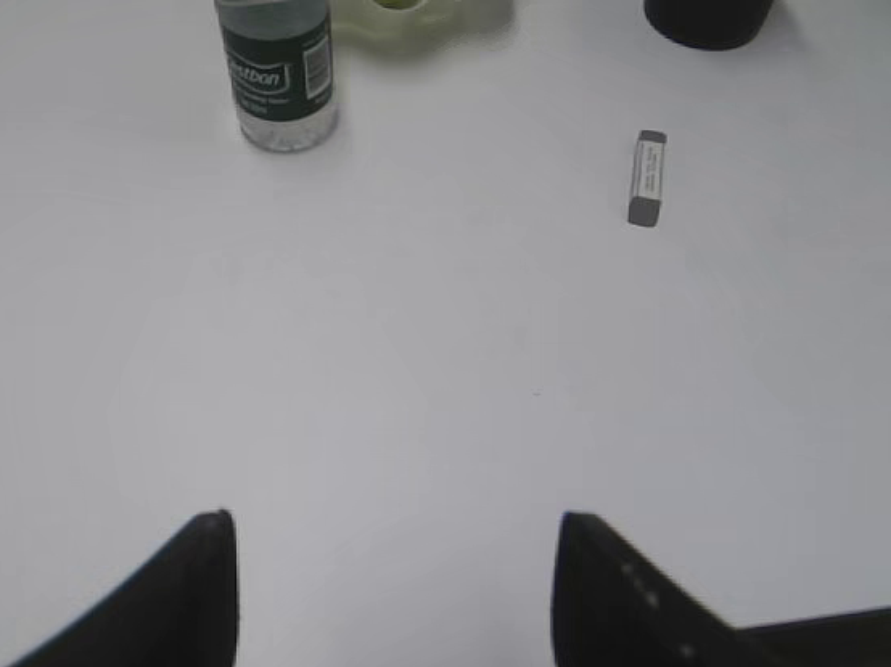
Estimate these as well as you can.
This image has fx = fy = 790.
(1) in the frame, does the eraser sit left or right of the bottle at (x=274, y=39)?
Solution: right
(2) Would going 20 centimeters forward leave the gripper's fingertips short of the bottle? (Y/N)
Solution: Y
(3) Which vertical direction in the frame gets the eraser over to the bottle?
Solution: up
